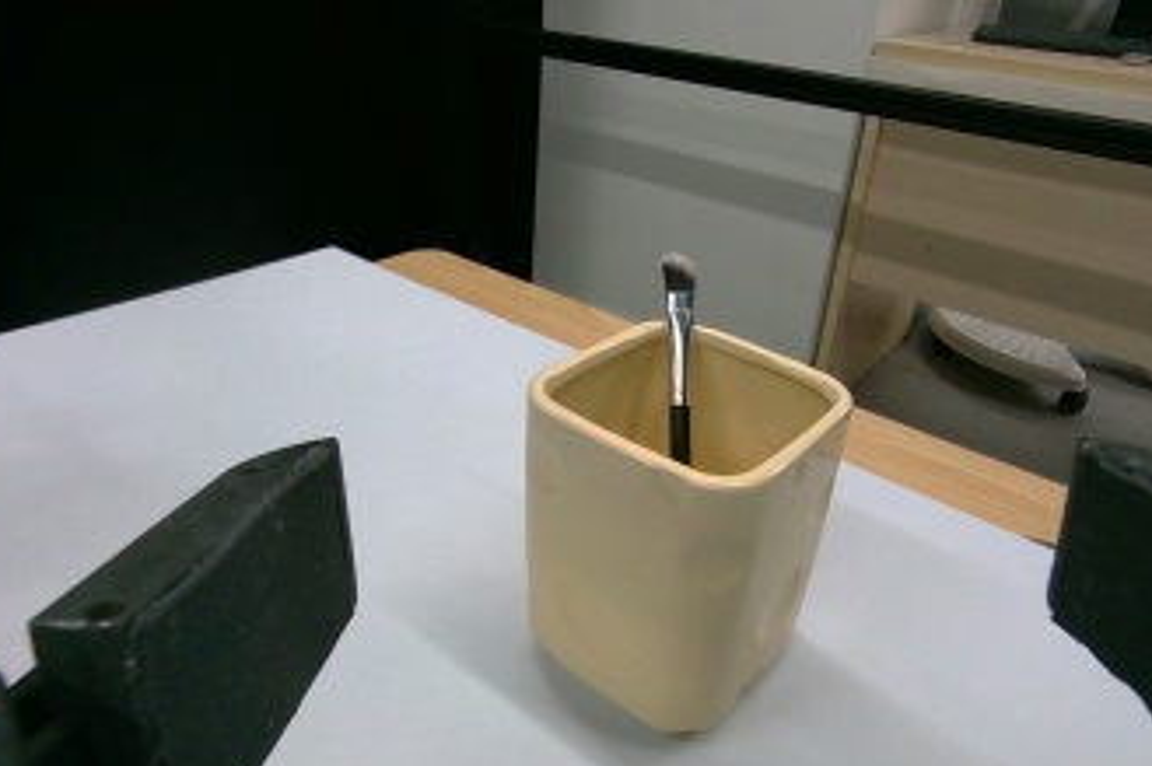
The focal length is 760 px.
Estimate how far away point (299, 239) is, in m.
1.508
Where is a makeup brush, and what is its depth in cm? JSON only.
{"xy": [677, 264], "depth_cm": 26.7}
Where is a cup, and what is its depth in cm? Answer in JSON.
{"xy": [670, 543], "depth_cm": 20.4}
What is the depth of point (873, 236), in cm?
141.8
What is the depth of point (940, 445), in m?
0.459
